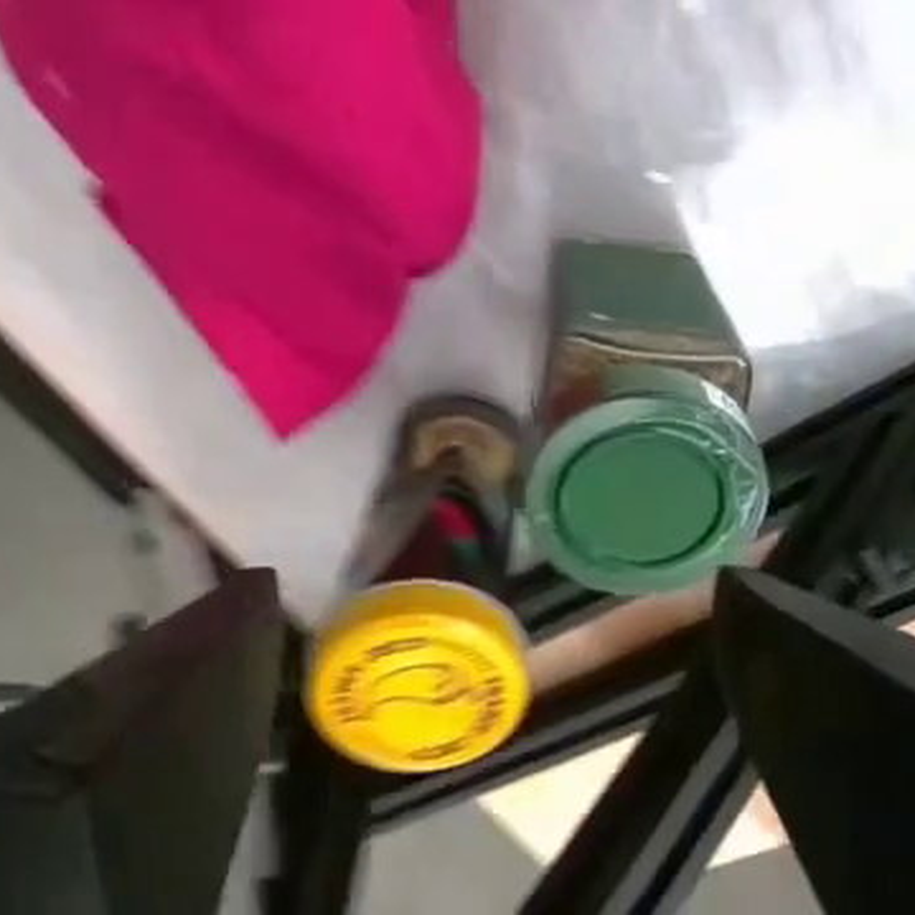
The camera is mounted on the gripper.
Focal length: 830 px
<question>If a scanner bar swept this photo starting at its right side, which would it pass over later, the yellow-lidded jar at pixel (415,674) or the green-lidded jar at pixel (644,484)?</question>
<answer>the yellow-lidded jar</answer>
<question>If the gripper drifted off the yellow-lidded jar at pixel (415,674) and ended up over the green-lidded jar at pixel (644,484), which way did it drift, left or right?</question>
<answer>right</answer>
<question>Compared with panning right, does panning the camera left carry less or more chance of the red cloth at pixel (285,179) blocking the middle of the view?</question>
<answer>more</answer>
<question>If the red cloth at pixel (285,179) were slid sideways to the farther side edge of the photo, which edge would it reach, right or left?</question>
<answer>right</answer>
